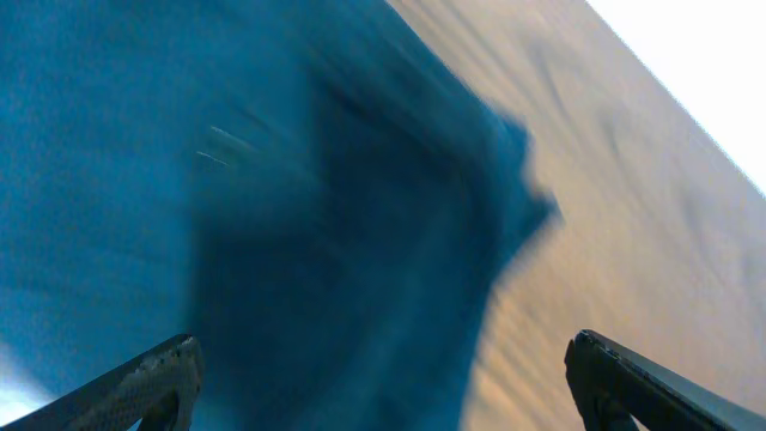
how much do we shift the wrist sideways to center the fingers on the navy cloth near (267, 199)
left by 6.3 cm

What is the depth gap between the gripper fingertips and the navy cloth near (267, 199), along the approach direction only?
approx. 12.0 cm

